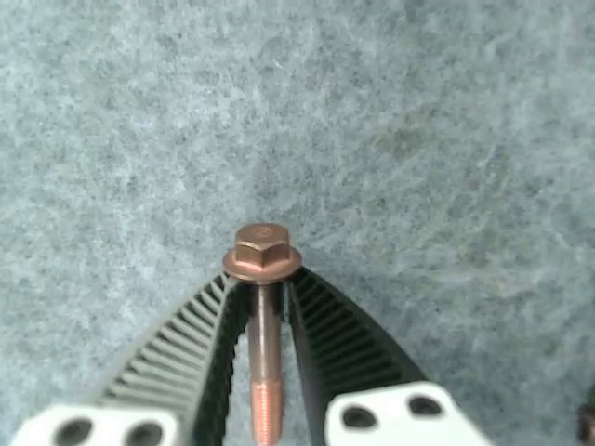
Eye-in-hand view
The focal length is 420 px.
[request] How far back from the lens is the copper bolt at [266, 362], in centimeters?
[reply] ~12.4 cm
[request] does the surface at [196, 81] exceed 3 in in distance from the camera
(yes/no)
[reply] Yes
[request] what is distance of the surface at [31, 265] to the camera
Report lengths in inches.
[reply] ~6.3 in
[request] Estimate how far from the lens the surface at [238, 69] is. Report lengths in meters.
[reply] ~0.148 m
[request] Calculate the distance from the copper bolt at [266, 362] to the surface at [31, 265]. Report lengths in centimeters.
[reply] ~10.2 cm
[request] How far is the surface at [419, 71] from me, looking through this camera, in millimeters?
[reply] ~142 mm
